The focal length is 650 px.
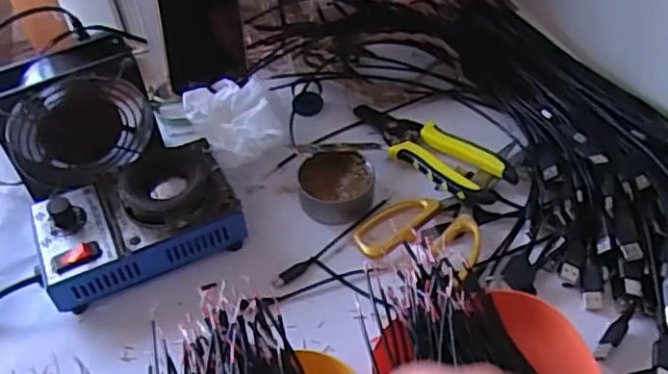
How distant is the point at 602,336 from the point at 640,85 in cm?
26.2

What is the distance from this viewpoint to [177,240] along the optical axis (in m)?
0.49

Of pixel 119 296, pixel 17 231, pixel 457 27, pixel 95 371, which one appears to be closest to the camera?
pixel 95 371

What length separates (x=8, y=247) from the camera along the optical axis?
533 mm

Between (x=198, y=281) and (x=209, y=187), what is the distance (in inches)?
2.85

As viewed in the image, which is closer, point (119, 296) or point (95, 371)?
point (95, 371)

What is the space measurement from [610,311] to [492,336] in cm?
10.7

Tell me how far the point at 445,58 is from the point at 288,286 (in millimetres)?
274

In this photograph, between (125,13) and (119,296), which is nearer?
(119,296)

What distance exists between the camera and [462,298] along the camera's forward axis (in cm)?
41.9

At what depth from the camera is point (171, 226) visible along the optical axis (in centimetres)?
48.5

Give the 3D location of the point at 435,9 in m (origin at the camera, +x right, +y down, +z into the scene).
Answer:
(0.113, -0.198, 0.719)

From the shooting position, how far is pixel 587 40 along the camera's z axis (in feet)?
2.11

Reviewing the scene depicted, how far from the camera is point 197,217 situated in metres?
0.49

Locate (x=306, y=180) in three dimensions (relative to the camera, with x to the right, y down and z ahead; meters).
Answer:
(-0.023, -0.006, 0.535)

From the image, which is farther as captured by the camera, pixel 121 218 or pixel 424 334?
pixel 121 218

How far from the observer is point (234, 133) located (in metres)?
0.57

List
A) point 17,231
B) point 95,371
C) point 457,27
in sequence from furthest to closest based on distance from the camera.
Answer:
point 457,27
point 17,231
point 95,371

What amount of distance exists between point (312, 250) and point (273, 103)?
0.471 feet

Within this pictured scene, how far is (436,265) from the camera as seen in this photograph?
428 millimetres

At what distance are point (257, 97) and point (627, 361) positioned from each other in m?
0.35

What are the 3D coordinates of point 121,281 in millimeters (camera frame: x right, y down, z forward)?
(-158, 70, 481)

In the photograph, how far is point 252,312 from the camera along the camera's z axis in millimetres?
428
